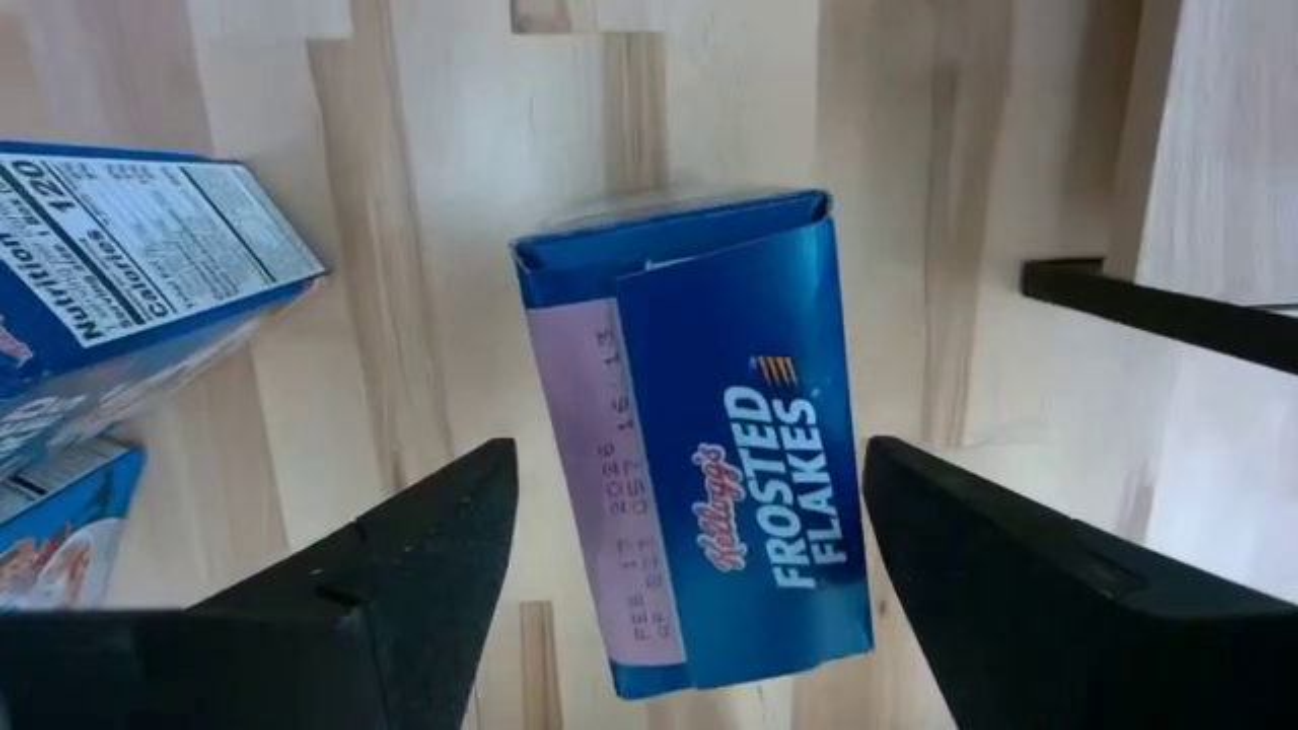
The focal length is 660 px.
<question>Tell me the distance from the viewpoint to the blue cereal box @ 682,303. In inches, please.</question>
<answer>approx. 3.2 in</answer>
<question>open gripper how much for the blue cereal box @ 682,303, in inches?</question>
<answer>approx. 1.5 in</answer>
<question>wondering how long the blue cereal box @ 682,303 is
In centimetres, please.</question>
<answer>approx. 6.7 cm</answer>
